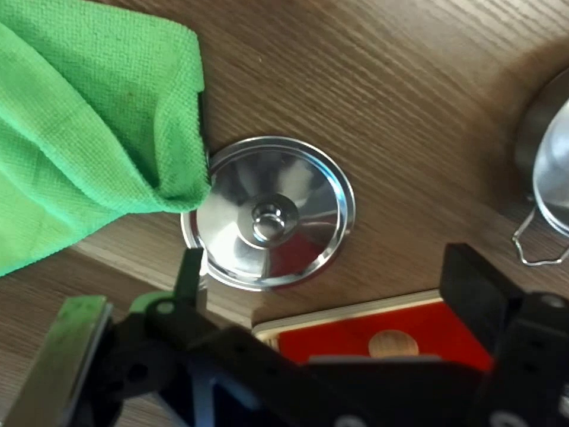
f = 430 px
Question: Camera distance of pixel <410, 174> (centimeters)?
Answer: 25.4 cm

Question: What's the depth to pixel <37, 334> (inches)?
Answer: 11.3 in

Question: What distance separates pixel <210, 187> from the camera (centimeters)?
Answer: 23.5 cm

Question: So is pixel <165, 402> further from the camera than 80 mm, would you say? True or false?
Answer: True

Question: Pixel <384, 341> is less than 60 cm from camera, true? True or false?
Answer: True

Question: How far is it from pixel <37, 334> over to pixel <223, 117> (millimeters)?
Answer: 199 mm

